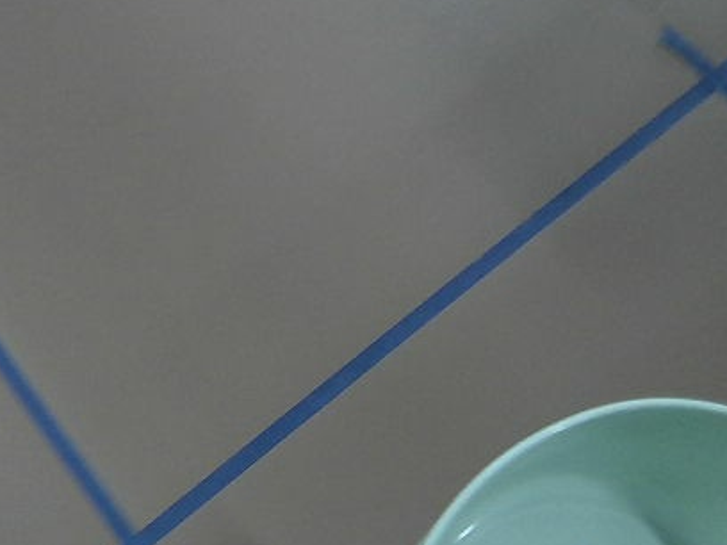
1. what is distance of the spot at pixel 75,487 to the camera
16.5 inches.
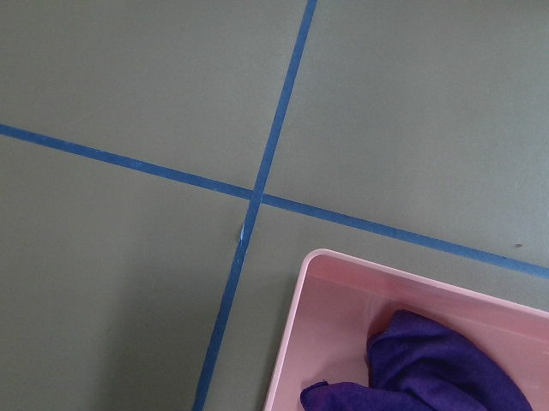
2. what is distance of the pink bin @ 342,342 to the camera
14.2 inches.
